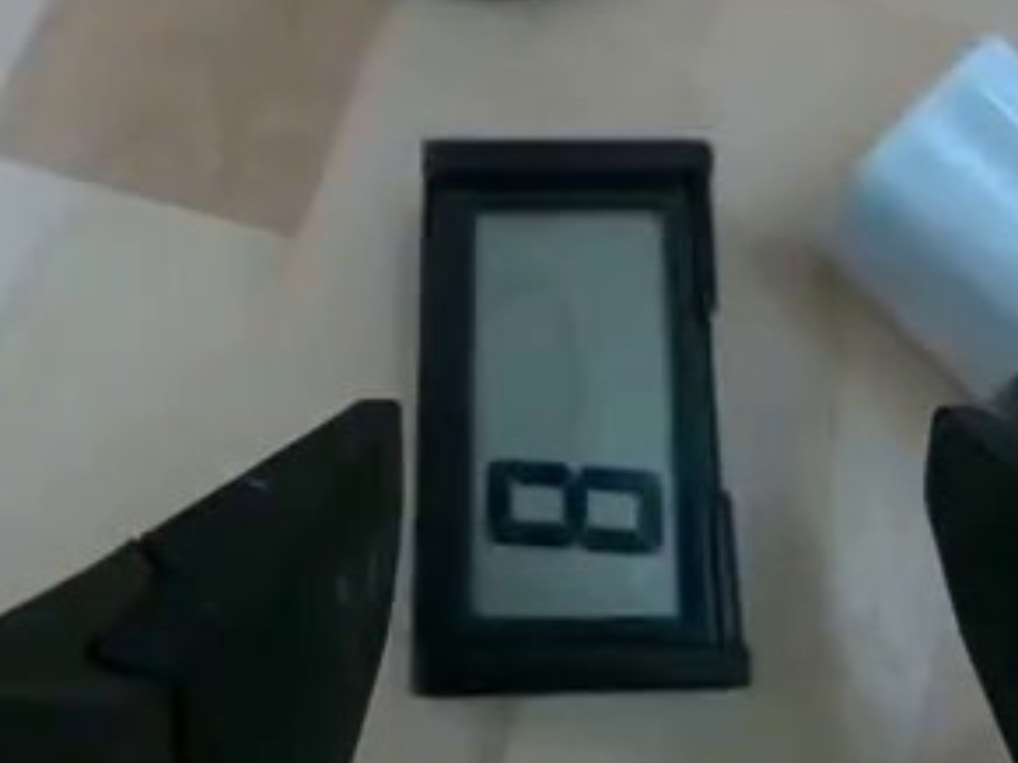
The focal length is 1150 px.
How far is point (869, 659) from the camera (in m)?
0.130
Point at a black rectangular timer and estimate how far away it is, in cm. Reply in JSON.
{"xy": [578, 561], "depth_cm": 12.1}
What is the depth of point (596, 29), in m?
0.159
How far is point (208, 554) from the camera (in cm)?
7.3
